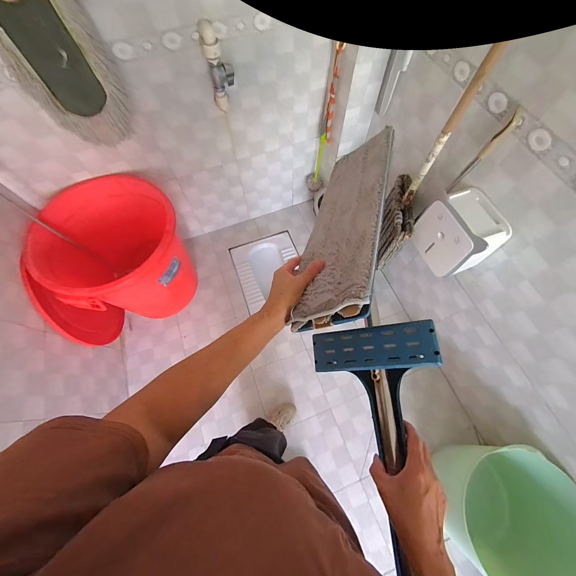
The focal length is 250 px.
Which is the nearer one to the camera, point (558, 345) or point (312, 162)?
point (558, 345)

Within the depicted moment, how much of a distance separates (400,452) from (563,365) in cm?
72.3

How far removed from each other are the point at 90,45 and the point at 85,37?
0.050ft

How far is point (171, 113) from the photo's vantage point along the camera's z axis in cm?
91.5

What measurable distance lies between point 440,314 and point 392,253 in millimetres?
387

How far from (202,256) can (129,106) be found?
2.635 feet

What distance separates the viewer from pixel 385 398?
0.374 m

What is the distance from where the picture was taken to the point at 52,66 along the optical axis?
644mm

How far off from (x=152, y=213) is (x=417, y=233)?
1233 mm

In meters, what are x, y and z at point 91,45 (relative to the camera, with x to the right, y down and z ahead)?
(-0.512, -0.632, 0.662)

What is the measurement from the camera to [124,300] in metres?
1.012

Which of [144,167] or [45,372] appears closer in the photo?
[45,372]

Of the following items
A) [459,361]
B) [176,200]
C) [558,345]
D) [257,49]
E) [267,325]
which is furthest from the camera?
[176,200]

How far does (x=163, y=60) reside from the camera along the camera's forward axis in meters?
0.769

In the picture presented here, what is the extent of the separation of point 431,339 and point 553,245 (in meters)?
0.595

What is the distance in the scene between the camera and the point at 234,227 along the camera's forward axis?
155.0cm

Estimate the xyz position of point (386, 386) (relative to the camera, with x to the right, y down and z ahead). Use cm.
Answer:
(14.7, 14.6, 37.6)

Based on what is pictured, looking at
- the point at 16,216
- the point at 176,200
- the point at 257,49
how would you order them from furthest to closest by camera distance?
the point at 176,200 > the point at 16,216 > the point at 257,49

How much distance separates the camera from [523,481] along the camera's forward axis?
95.7 cm

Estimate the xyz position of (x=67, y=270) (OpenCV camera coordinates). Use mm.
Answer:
(-911, -73, 1048)

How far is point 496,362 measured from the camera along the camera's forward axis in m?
0.934

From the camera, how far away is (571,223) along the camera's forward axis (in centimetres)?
57.9
